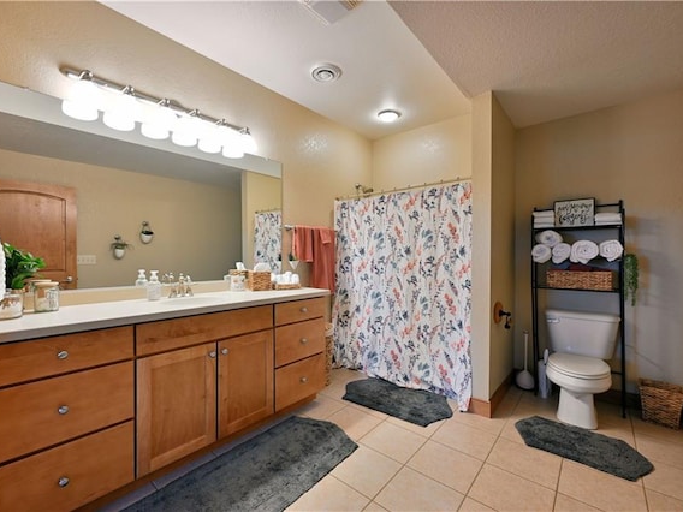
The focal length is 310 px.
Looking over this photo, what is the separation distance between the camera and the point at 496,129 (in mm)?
2295

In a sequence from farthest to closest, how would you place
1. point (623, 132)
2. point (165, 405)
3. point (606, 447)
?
point (623, 132) → point (606, 447) → point (165, 405)

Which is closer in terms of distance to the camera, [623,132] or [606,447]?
[606,447]

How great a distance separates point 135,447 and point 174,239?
118cm

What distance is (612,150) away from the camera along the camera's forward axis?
97.9 inches

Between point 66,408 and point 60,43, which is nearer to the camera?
point 66,408

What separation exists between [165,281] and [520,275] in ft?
9.26

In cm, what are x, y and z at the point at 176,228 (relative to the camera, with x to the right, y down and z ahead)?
(-110, -18, 203)

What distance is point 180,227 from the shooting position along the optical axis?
2.05 meters

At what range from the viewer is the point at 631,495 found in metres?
1.52

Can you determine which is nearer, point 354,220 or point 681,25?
point 681,25

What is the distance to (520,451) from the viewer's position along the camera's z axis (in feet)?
6.06

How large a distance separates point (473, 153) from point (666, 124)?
1353mm

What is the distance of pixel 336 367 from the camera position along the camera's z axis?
310 centimetres

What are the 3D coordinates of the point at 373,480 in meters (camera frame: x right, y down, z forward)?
(0.16, 1.12, 1.59)

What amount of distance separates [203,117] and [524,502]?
2812 millimetres

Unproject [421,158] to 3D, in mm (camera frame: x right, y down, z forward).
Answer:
(809, -1003, 3262)

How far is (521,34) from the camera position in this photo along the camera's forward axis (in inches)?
63.9

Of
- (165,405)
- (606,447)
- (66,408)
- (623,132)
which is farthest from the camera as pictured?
(623,132)

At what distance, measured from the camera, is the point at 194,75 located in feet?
6.83

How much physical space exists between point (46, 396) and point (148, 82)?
1.75 metres

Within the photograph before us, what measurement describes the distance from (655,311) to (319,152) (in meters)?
2.89

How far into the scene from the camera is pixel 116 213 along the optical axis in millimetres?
1776
